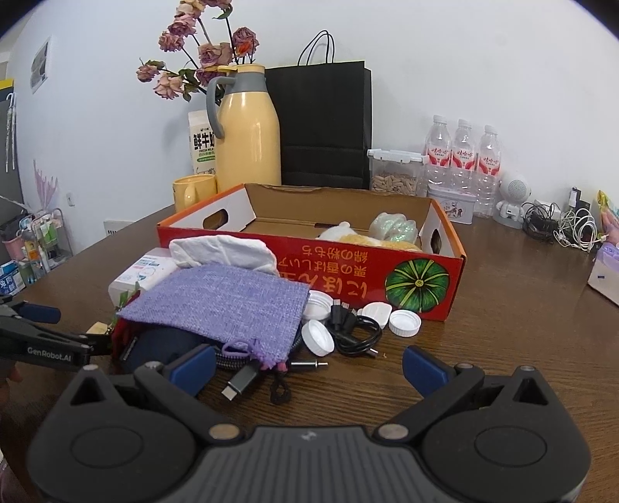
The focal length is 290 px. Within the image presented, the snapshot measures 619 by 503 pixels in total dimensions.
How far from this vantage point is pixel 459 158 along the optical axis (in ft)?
1.790

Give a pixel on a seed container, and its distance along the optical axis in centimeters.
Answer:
(395, 174), 54.3 centimeters

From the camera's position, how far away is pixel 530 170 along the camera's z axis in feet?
1.718

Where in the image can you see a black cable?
[356,329]

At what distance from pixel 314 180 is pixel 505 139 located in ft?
1.605

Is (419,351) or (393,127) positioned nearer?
(419,351)

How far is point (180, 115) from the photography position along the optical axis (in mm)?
767

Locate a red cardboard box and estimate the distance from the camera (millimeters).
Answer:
[426, 267], 235 millimeters

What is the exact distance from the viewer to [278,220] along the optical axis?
1.639 ft

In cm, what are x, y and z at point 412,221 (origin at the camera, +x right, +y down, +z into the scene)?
(13.7, -7.7, 36.3)

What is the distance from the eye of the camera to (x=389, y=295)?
259 mm

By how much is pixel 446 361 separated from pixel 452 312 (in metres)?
0.076

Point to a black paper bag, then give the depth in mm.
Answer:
(325,124), 561 mm

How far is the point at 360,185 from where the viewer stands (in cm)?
59.4

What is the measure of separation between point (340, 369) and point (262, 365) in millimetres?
64

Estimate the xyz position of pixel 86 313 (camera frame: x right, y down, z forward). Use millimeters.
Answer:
(-267, 40, 266)

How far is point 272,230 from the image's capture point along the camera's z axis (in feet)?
1.545

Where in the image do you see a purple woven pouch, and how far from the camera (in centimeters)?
(224, 306), 20.4 centimeters

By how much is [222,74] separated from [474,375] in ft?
2.280

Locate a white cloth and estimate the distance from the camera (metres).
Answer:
[224, 250], 0.255 metres

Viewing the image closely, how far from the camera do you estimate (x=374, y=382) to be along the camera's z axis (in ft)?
0.666

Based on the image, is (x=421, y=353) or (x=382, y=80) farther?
(x=382, y=80)

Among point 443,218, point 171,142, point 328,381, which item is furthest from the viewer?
point 171,142
